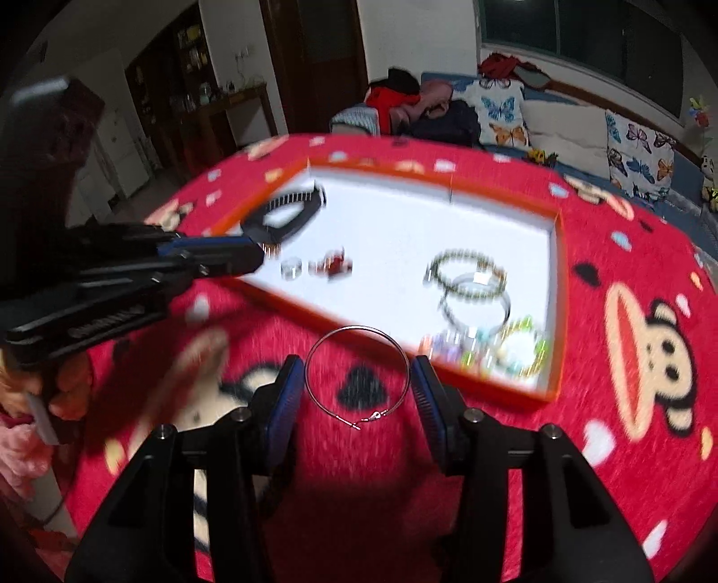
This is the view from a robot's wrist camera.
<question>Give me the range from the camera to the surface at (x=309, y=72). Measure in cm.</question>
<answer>The camera is 181.5 centimeters from the surface at (x=309, y=72).</answer>
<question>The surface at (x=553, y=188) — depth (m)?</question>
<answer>About 0.286 meters from the camera.</answer>
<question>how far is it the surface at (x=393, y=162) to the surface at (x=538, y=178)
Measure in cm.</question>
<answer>Around 21.3 centimeters, point to point.</answer>
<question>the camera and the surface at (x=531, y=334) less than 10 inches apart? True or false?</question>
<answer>true</answer>
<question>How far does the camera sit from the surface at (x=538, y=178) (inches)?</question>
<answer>12.0 inches, roughly.</answer>
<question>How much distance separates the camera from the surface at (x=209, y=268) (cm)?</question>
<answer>About 12.3 centimeters.</answer>
